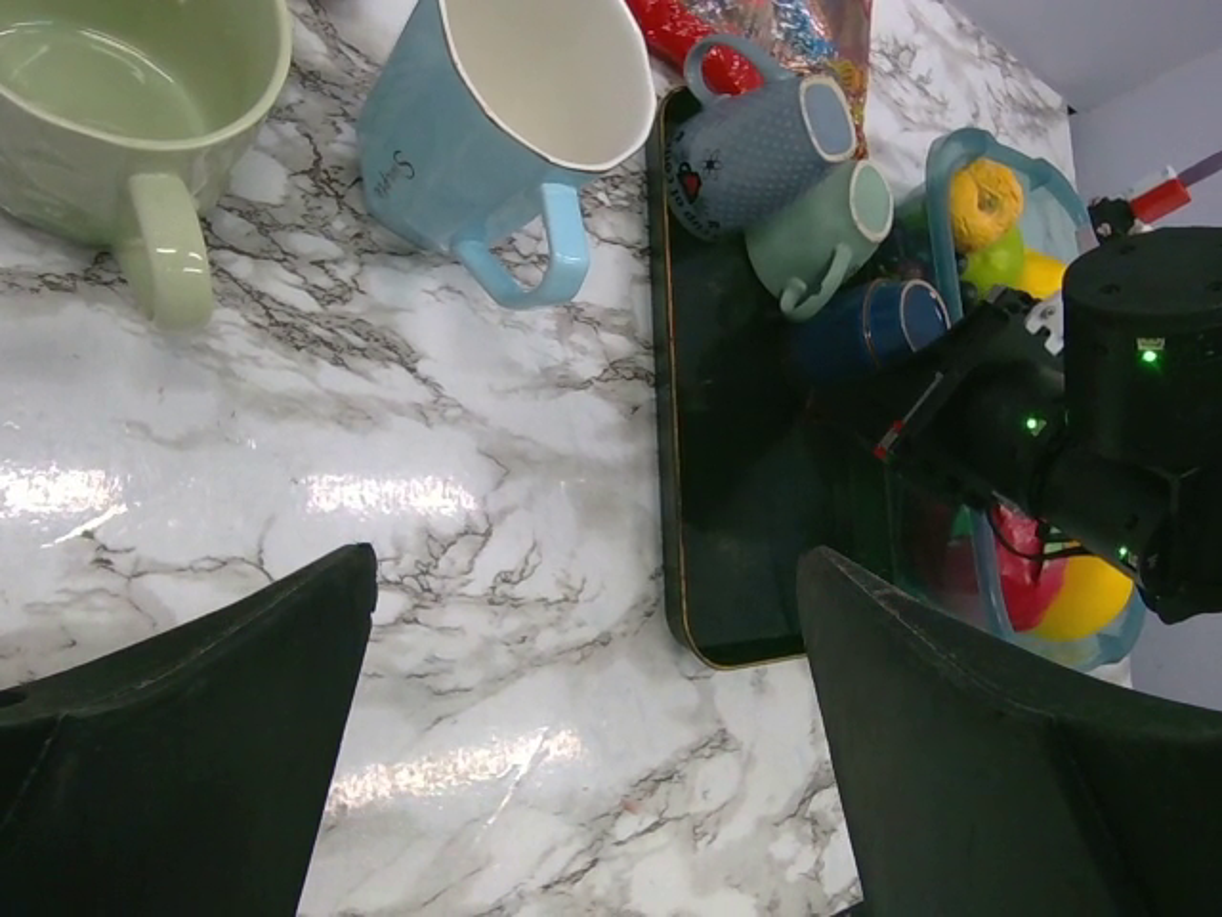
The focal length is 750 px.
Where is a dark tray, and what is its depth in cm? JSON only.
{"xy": [760, 488], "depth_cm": 43.5}
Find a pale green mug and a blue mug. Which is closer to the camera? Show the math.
Pale green mug: pixel (821, 239), depth ~ 42.9 cm
Blue mug: pixel (472, 167), depth ~ 24.5 cm
Compare the depths: 24.5 < 42.9
Answer: blue mug
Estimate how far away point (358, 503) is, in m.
0.296
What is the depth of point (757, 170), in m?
0.368
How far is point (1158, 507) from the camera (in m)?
0.260
